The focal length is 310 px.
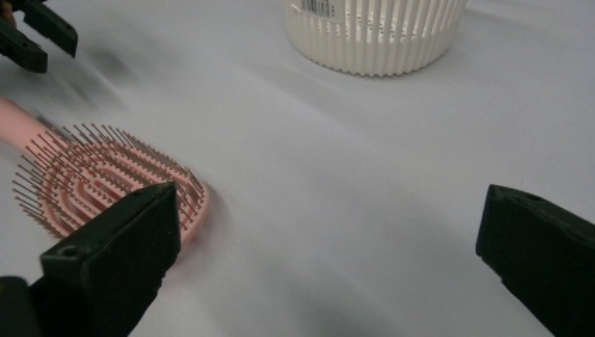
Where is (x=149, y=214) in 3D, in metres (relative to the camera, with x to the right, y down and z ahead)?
(-0.035, 0.011, 0.072)

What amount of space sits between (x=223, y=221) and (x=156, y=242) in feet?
0.341

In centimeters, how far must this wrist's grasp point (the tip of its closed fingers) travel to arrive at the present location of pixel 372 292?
6.5

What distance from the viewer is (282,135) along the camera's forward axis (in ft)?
0.701

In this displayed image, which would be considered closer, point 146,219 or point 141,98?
point 146,219

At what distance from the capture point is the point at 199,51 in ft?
0.979

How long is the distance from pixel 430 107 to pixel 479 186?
6.9cm

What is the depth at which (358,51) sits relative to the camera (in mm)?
222

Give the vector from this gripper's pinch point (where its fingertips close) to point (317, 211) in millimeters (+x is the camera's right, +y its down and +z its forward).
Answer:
(3, 16, 62)

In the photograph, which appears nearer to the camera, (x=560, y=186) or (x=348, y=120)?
(x=560, y=186)

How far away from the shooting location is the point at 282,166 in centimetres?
19.7

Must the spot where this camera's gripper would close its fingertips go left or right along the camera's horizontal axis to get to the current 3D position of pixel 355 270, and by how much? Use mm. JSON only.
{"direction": "right", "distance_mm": 20}

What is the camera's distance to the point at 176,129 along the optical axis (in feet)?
0.761

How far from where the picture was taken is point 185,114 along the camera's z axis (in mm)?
241

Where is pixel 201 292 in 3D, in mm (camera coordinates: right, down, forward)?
(-48, 62, 153)

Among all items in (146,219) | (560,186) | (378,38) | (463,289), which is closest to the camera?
(146,219)

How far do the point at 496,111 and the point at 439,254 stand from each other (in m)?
0.116

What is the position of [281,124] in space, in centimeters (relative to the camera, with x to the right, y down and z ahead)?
(-1.1, -3.3, 22.1)

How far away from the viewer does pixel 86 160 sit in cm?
19.7

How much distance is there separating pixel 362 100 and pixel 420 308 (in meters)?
0.145

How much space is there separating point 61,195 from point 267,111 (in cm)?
14.3

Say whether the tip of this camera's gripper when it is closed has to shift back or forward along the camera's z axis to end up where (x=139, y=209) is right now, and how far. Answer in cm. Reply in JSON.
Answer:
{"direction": "back", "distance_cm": 4.2}

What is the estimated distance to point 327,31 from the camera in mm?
222

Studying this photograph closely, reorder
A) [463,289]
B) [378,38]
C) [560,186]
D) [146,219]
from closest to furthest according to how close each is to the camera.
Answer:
1. [146,219]
2. [463,289]
3. [560,186]
4. [378,38]

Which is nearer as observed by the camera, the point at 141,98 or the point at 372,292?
the point at 372,292

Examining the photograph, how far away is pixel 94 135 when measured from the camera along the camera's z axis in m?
0.240

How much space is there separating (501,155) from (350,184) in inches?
3.66
